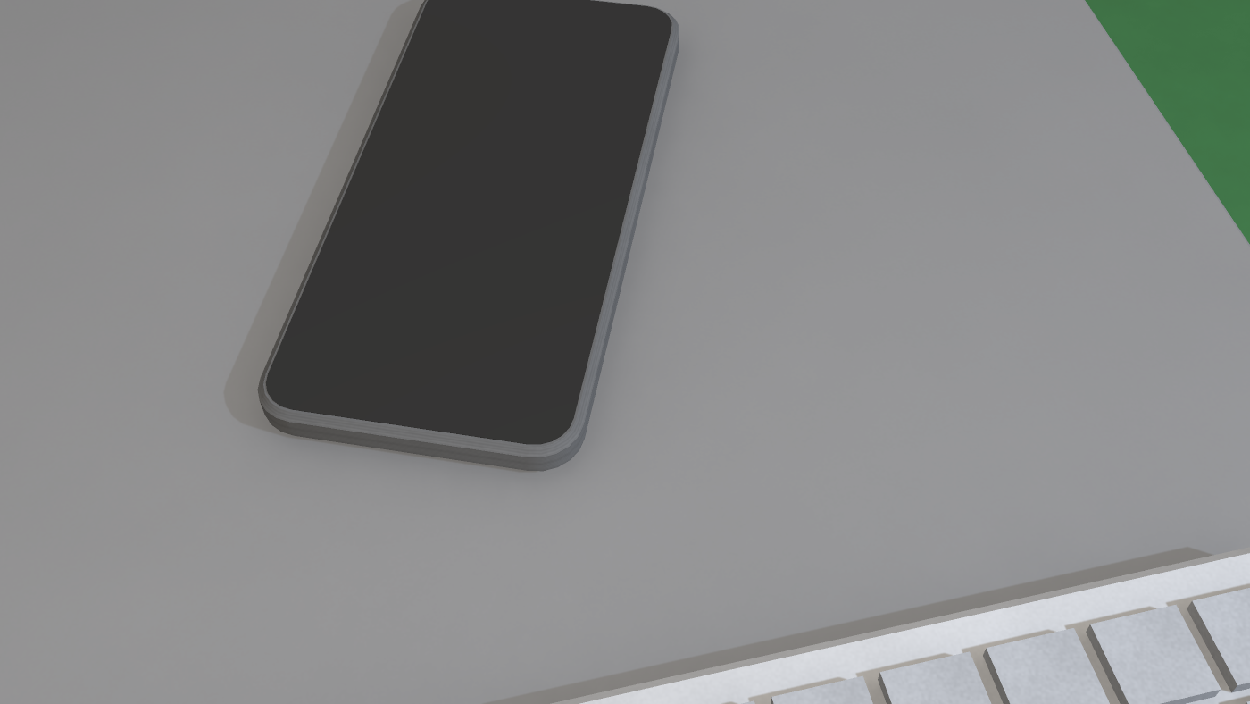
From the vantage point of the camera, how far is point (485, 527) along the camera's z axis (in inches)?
10.49

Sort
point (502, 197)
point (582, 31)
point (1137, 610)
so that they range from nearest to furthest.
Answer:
point (1137, 610), point (502, 197), point (582, 31)

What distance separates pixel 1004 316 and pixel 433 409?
0.125 metres

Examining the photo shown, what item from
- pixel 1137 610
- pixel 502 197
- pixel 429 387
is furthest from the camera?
pixel 502 197

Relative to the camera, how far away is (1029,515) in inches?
10.50

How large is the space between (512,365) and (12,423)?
0.344 feet

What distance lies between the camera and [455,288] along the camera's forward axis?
0.962ft

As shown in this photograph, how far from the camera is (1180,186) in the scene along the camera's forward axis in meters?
0.320

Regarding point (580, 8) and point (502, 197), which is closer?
point (502, 197)

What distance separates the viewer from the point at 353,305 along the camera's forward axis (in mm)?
291

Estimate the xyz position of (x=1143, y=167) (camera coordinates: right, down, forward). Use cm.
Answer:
(12.4, -4.4, 32.4)

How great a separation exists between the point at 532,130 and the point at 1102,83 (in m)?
0.144

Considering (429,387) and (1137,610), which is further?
(429,387)

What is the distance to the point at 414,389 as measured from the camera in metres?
0.277

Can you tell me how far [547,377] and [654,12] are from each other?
4.67 inches

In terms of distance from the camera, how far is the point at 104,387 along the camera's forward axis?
289 mm

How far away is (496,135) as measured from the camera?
1.057 feet

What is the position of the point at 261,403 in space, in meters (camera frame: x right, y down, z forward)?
(-0.074, 0.010, 0.277)

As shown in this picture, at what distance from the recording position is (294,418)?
0.900 ft

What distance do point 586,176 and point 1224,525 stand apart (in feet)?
0.505

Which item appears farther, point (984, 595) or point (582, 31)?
point (582, 31)

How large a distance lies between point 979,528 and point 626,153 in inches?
4.66

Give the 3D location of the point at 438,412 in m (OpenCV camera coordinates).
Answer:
(-0.037, 0.012, 0.273)
